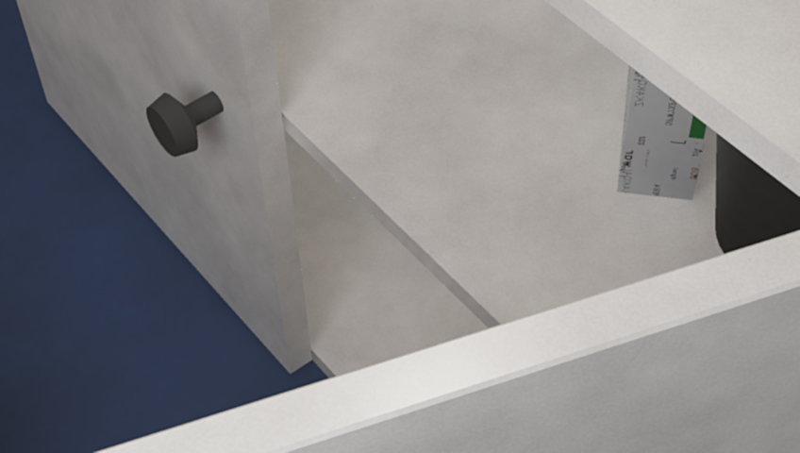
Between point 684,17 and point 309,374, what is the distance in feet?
1.32

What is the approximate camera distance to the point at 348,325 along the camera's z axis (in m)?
0.74

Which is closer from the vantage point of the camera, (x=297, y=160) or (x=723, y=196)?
(x=723, y=196)

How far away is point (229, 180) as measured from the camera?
646mm

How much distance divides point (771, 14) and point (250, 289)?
38.9 centimetres

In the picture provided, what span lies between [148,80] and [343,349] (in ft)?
0.56

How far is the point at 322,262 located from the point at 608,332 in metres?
0.47

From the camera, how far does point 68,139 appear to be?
0.84 metres

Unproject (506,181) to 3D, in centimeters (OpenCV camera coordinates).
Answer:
(4.2, -1.8, 56.6)

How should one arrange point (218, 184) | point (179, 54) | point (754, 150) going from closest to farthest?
point (754, 150) < point (179, 54) < point (218, 184)

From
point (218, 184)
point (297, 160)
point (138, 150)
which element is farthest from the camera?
point (297, 160)

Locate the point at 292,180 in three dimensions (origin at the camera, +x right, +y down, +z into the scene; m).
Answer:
(-0.061, -0.026, 0.802)

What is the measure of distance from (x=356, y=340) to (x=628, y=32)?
39.0 centimetres

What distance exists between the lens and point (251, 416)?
295 mm

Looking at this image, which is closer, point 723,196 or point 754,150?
point 754,150

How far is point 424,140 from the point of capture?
1.908 feet

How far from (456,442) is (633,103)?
240 mm

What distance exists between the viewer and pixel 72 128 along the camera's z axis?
0.84 meters

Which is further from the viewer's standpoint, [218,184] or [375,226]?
[375,226]

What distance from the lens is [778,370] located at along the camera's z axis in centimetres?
34.3

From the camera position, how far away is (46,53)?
798mm

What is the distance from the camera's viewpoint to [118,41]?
0.68 meters

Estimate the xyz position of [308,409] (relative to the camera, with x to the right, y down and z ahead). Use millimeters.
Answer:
(-19, 38, 296)
